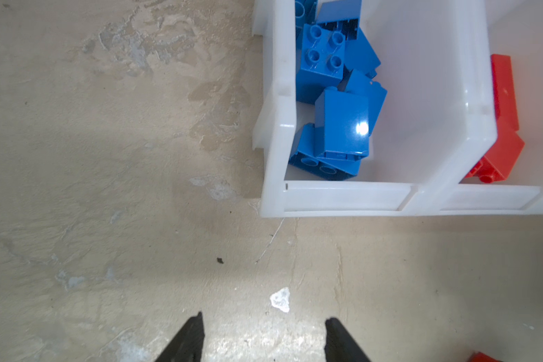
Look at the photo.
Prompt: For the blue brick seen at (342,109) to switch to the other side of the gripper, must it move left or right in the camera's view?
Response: left

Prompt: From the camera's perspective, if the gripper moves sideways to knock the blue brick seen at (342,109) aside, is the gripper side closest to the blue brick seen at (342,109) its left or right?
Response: right

